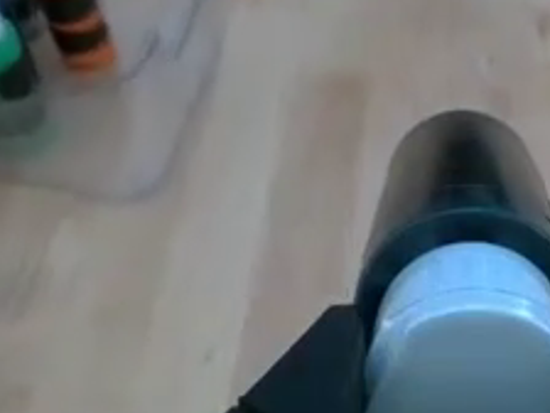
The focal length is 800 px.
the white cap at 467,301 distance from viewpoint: 0.08 m.
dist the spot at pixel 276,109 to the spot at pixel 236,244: 0.10 m.
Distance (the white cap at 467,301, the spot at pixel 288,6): 0.47 m.
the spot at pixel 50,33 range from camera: 0.48 m.
